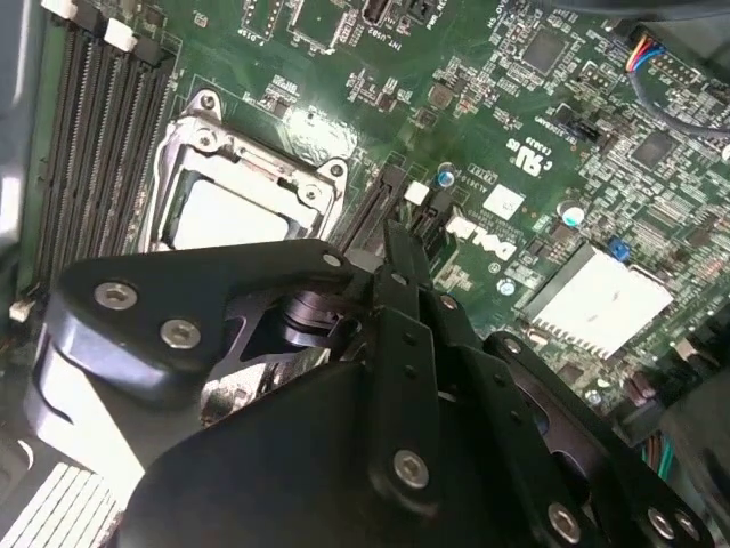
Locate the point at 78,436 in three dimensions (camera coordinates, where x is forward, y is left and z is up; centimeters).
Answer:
(7.6, 4.8, -2.8)

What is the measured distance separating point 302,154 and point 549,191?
3.98 inches

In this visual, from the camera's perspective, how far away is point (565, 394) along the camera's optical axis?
111 mm

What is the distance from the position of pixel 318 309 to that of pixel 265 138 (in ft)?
0.30

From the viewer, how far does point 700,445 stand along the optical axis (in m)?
0.19

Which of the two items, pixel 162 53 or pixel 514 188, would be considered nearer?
pixel 162 53

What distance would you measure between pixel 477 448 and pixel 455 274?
0.13 metres

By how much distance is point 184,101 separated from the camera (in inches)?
6.85

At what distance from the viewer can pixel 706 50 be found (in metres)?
0.16

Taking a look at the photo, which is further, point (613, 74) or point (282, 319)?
point (613, 74)

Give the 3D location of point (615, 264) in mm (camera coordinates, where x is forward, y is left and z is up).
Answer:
(190, -107, 3)

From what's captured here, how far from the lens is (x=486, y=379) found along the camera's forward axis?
0.10 m

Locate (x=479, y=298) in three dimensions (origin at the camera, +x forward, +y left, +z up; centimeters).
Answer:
(21.3, -5.5, -1.3)

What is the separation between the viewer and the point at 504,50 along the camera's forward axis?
6.21 inches

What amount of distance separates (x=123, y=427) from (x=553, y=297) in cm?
17.8

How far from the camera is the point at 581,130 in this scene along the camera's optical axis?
0.553 ft

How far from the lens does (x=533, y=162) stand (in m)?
0.18

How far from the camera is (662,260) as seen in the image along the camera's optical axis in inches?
7.69

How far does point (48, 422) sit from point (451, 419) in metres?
0.07

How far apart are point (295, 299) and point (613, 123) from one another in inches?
5.42

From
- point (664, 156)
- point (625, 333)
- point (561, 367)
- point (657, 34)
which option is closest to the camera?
point (657, 34)

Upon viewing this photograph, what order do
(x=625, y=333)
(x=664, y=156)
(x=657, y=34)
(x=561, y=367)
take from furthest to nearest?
(x=561, y=367) > (x=625, y=333) > (x=664, y=156) > (x=657, y=34)

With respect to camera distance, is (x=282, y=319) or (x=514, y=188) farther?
(x=514, y=188)
